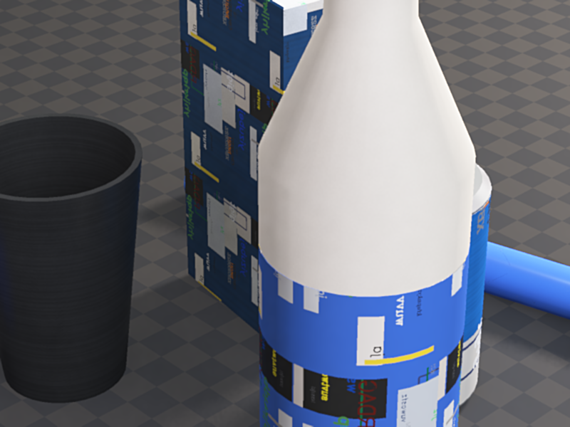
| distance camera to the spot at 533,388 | 77.2 centimeters |
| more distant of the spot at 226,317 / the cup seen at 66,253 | the spot at 226,317 |
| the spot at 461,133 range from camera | 56.7 centimeters |
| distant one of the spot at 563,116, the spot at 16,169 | the spot at 563,116 |
